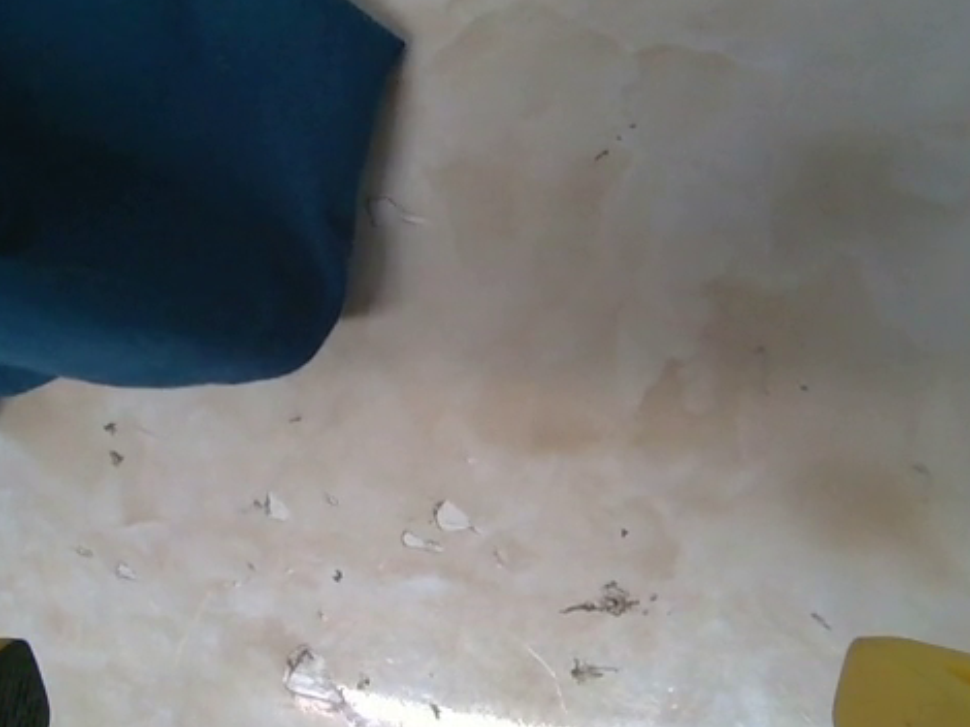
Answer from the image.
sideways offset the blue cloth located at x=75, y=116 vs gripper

84 millimetres left

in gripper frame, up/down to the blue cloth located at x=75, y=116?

44 millimetres up

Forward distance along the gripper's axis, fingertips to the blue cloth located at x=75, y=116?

127 millimetres

